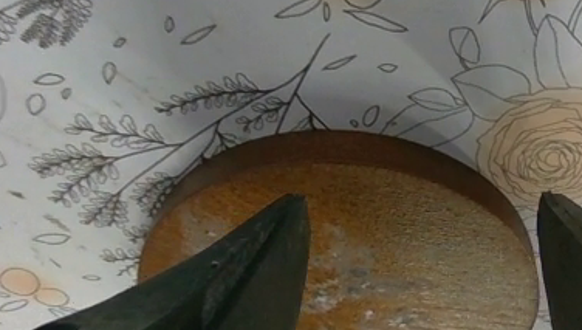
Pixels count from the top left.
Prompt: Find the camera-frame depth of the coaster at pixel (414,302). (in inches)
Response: approx. 7.2 inches

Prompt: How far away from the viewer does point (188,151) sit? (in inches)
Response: approx. 6.8 inches

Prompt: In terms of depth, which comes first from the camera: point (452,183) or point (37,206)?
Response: point (452,183)

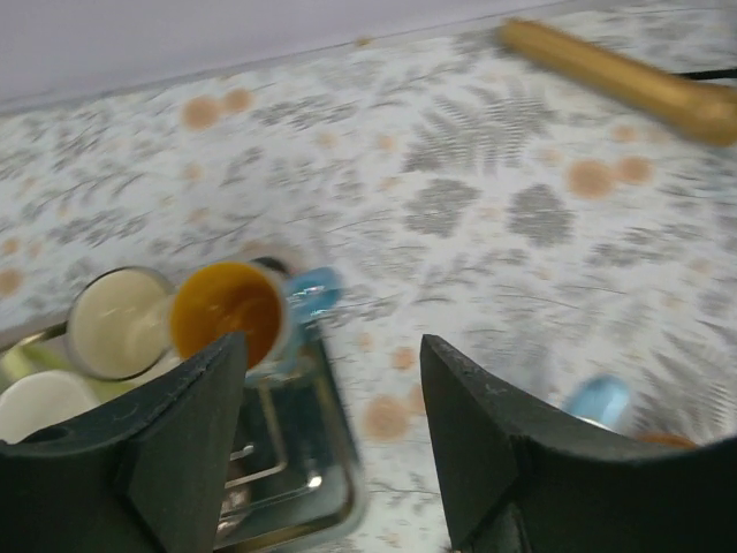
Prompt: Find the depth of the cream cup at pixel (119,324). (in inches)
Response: approx. 15.8 inches

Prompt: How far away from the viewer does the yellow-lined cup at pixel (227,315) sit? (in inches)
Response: approx. 14.4 inches

